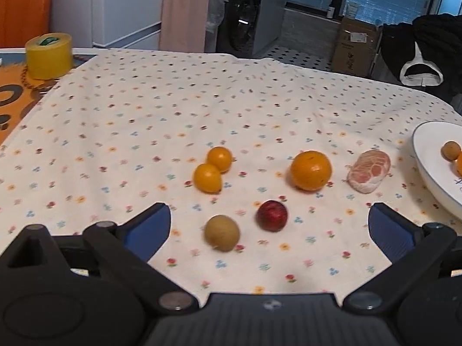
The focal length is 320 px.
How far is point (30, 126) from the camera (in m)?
0.29
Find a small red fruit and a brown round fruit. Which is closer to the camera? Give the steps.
Small red fruit: at (273, 215), depth ≈ 25.7 cm
Brown round fruit: at (222, 232), depth ≈ 22.9 cm
Comparison: 22.9 < 25.7
Closer to the camera: brown round fruit
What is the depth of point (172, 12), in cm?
116.3
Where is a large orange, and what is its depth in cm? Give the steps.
Location: (311, 168)
Edges: (289, 171), (331, 171)
Size in the image = 331 − 289 = 42 px
Physical size ≈ 4.0 cm
Distance from the camera = focal length × physical size ÷ size in the image = 320 × 4.0 ÷ 42 = 30.5 cm
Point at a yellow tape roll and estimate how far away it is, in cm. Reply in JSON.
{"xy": [48, 52], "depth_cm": 38.4}
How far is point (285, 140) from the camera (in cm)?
37.5
